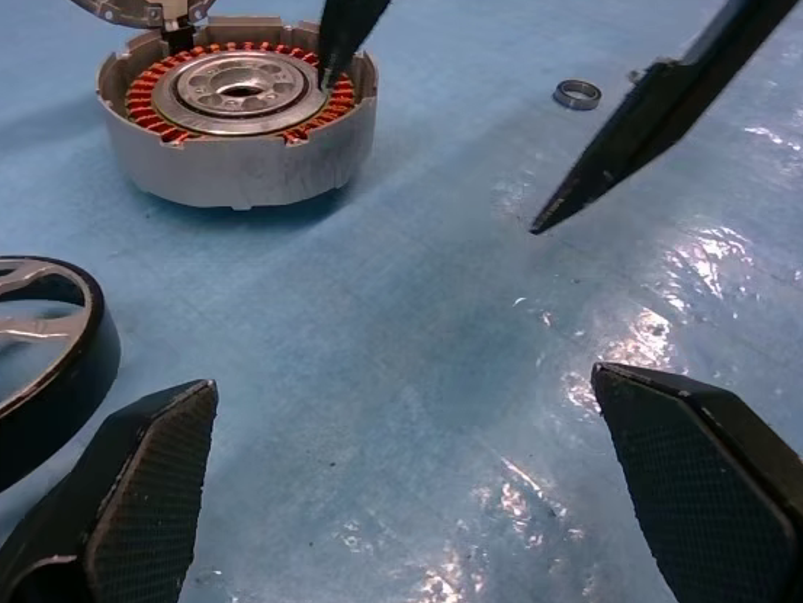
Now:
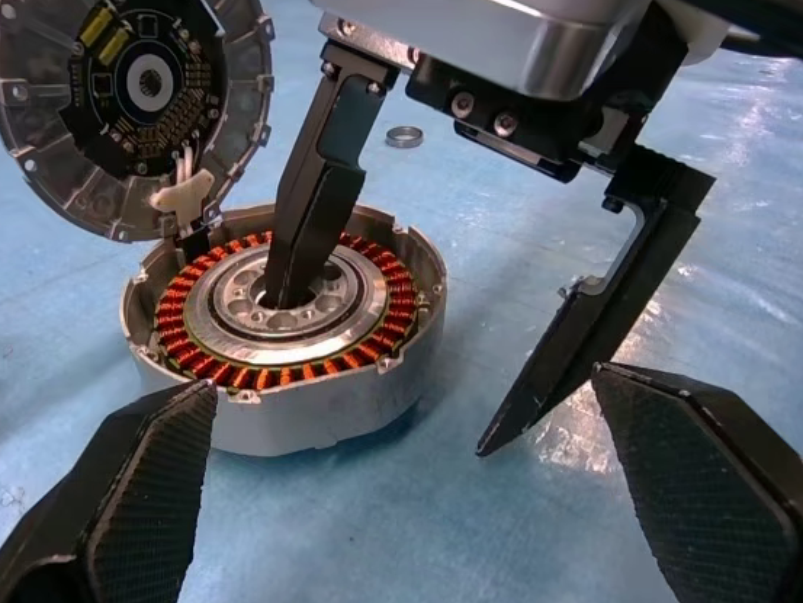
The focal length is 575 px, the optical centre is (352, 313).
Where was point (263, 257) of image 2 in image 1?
[233, 58]
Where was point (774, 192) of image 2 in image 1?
[771, 92]
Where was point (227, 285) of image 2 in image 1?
[193, 73]
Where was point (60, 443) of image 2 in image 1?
[44, 201]
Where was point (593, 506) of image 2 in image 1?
[482, 300]
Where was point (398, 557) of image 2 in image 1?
[304, 309]
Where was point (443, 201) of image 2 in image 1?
[435, 57]
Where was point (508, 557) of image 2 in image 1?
[396, 323]
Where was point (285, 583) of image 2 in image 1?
[206, 313]
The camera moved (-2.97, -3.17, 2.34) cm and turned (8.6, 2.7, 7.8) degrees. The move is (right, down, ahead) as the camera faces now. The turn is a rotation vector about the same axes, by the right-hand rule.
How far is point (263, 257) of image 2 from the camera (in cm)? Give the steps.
In image 1: (233, 58)
Lens distortion: small
Without the rotation = (233, 58) rotated by (-8.6, -2.7, -7.8) degrees = (185, 172)
Shift in y = 172 - 257 = -85 px
Pixels from centre = 172 - 313 = -141 px
Depth = (focal length * move down - pixels from centre * move ahead) / shift = (575 * (-3.17) - (-141) * 2.34) / (-85) = (-1822.75 - (-329.94)) / (-85) = -1492.81 / (-85) = 17.6 cm
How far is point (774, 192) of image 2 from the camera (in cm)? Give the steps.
In image 1: (771, 92)
Lens distortion: small
Without the rotation = (771, 92) rotated by (-8.6, -2.7, -7.8) degrees = (686, 143)
Shift in x = 686 - 774 = -88 px
Pixels from centre = 686 - 352 = 334 px
Depth = (focal length * move right - pixels from centre * move ahead) / shift = (575 * (-2.97) - 334 * 2.34) / (-88) = (-1707.75 - 781.56) / (-88) = -2489.31 / (-88) = 28.3 cm
